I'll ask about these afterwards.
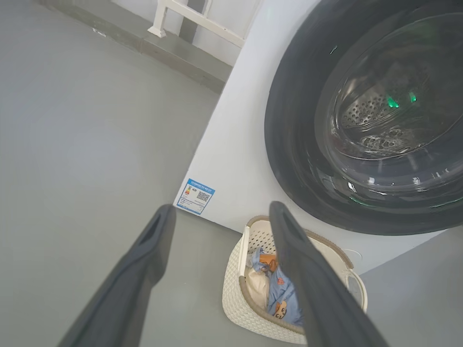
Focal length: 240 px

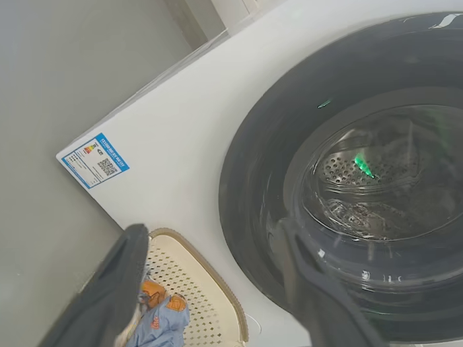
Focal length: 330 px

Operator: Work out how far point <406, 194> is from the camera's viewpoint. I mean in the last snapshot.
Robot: Somewhere near 47.7 cm.
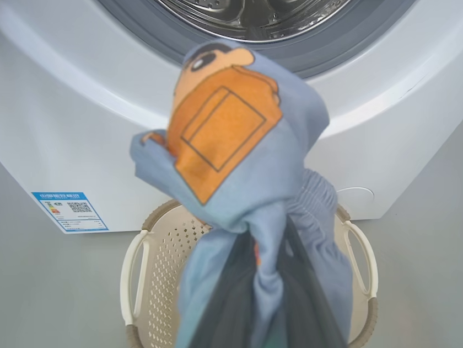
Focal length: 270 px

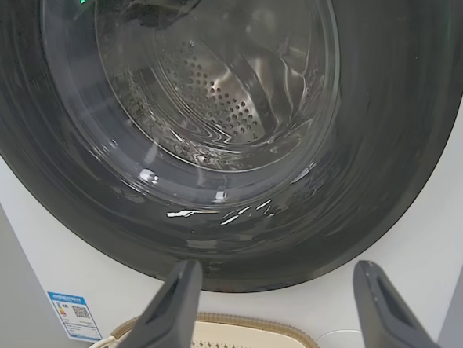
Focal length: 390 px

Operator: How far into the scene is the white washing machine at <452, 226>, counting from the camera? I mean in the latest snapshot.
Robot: 37.0 cm or so.
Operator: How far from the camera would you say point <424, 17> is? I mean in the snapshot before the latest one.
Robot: It's 23.6 cm away.
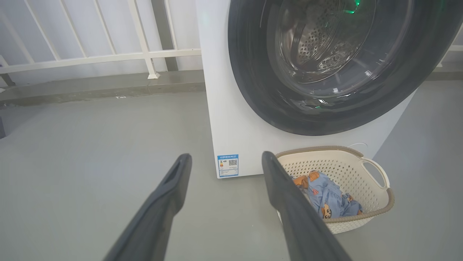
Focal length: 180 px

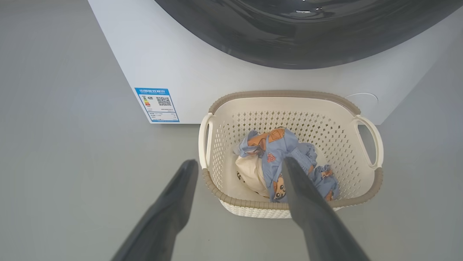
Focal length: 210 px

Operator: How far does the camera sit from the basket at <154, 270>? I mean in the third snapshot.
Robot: The camera is 36.2 cm from the basket at <154, 270>.
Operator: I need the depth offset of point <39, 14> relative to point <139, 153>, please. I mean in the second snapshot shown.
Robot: Roughly 14.2 cm farther from the camera.
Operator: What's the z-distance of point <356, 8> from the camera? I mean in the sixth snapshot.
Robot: Somewhere near 25.7 cm.
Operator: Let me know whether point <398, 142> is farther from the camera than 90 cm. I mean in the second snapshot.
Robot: no
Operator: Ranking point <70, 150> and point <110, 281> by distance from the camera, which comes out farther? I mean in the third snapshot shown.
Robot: My answer is point <110, 281>.
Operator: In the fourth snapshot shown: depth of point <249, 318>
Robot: About 50.1 cm.
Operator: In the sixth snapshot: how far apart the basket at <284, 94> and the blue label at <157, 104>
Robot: It's about 26.3 cm.
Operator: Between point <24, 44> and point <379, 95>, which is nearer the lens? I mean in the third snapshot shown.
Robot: point <24, 44>
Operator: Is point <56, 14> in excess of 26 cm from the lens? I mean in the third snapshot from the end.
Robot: yes
